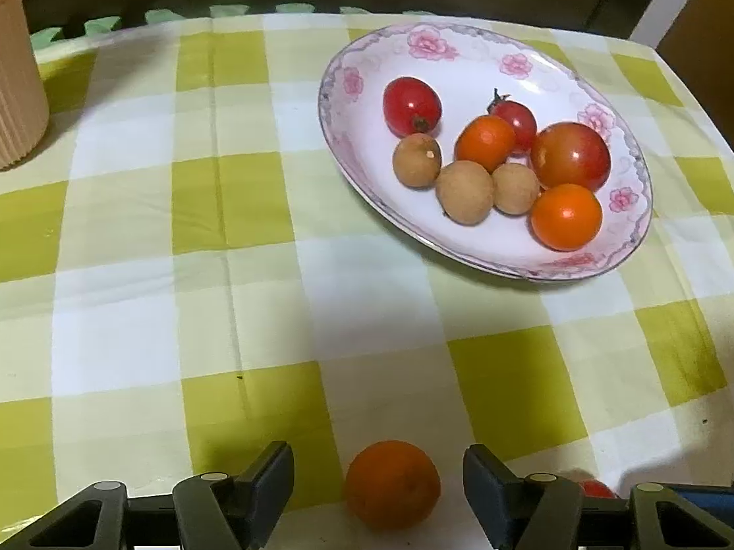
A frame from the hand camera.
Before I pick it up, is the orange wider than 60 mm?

no

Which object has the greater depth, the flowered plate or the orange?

the flowered plate

